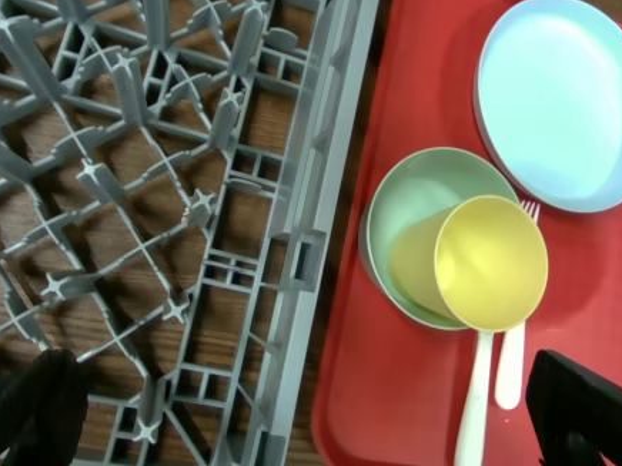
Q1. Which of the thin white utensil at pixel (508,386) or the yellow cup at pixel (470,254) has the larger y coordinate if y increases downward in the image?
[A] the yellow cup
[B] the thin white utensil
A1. B

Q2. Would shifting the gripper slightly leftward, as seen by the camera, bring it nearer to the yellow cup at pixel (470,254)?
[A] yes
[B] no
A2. B

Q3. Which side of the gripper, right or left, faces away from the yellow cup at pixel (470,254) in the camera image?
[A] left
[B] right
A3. A

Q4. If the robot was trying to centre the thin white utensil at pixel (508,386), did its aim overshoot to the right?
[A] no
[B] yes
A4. A

